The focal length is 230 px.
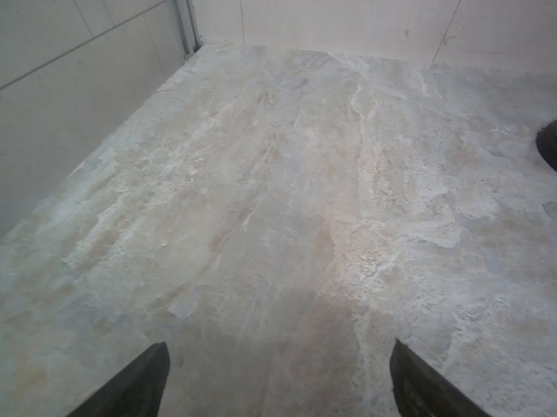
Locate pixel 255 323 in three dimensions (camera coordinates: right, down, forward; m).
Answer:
(-0.013, 0.061, 0.130)

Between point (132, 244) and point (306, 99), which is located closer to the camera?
point (132, 244)

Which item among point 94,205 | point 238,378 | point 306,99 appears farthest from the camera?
point 306,99

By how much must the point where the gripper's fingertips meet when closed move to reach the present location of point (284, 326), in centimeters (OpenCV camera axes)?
(0.2, 0.8, 3.5)

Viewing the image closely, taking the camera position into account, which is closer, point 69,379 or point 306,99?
point 69,379

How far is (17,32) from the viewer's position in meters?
0.202

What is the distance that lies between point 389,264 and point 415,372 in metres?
0.083

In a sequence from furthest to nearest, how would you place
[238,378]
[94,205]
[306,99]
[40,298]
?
[306,99] > [94,205] > [40,298] > [238,378]

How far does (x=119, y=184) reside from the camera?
19.4 cm

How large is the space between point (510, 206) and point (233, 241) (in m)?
0.214

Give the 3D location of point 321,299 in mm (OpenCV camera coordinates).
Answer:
(26, 51, 137)

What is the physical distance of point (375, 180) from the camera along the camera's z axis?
195 millimetres

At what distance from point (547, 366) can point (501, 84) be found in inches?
12.64

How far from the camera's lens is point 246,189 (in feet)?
0.622

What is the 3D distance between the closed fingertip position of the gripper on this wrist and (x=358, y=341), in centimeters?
5.3

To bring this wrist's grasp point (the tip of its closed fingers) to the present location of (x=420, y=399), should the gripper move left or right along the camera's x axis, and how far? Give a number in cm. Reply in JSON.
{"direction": "right", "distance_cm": 4.4}

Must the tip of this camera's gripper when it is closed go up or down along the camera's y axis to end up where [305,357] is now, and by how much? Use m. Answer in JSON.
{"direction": "down", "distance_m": 0.019}

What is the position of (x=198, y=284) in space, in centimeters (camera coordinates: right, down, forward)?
(-4.9, 4.4, 14.3)

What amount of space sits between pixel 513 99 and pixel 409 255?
26.9cm

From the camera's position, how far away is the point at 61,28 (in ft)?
0.752

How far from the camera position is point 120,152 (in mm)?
219

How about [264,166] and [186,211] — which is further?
[264,166]

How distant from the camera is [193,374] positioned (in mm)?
115

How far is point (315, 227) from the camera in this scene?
6.59 inches

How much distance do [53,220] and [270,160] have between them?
0.556ft

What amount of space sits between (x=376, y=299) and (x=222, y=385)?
95mm

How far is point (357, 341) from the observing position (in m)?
0.123
